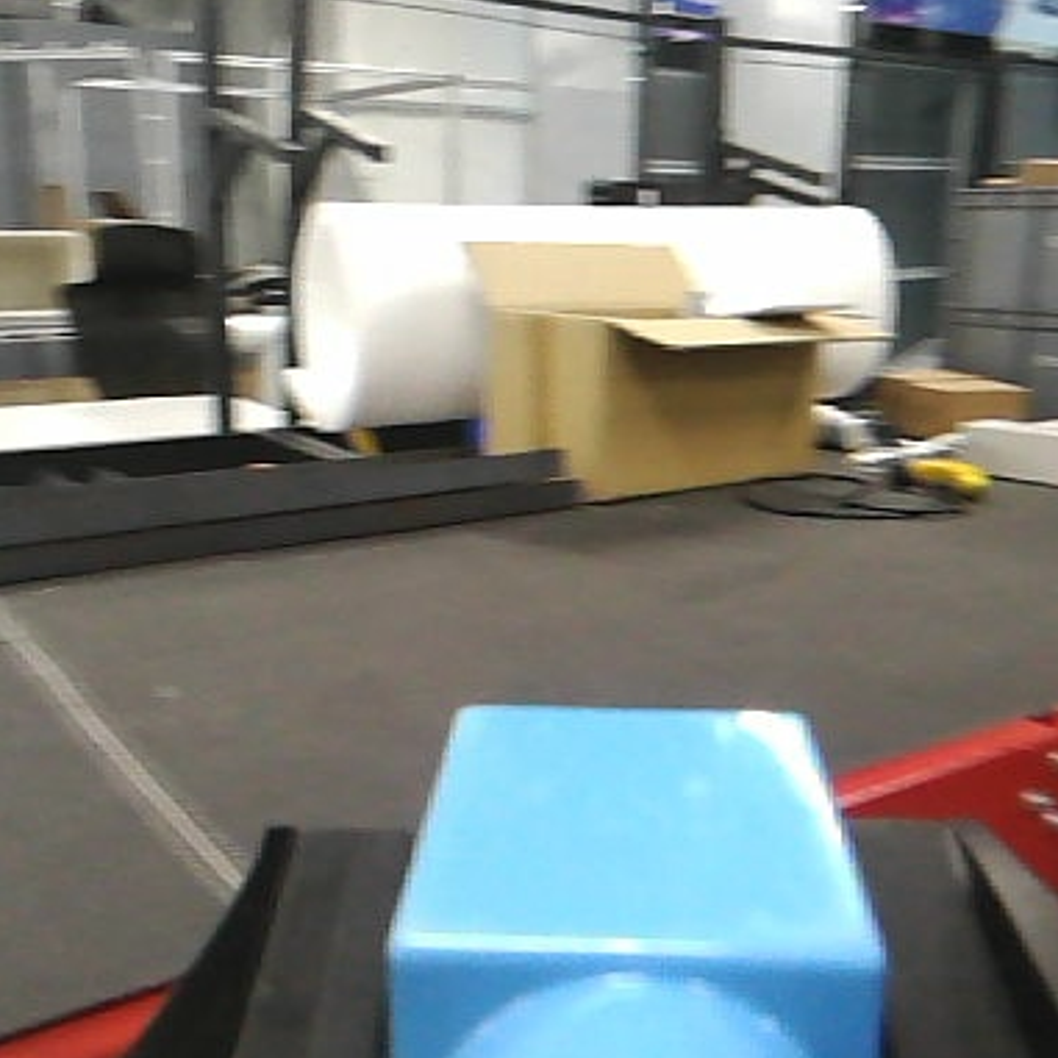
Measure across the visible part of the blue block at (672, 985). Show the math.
Real size ≈ 2.9 cm
Edge pixels: (390, 985), (881, 985)
Size in the image = 881 − 390 = 491 px
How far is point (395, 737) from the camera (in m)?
1.068
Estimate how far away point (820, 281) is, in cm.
227.4
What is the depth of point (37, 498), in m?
1.331
